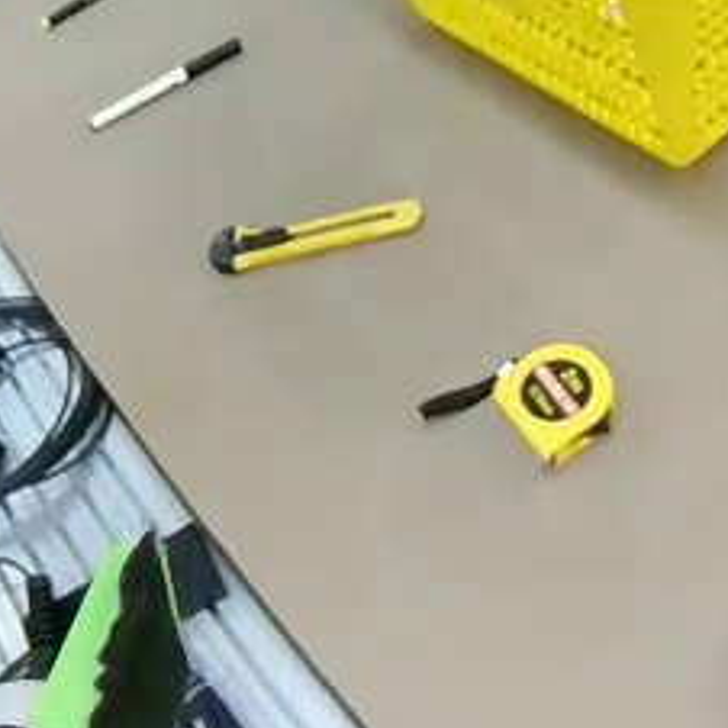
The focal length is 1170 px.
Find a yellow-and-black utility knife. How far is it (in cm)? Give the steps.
Pixel: (246, 249)
Edges: (210, 253), (420, 221)
Apparent span = √((420 − 210)² + (253 − 221)²) = 212 px
Physical span ≈ 14.2 cm
Distance from the camera = focal length × physical span / apparent span = 1170 × 14.2 / 212 = 78.4 cm
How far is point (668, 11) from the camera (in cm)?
59.1
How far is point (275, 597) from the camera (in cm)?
58.8
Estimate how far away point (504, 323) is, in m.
0.68
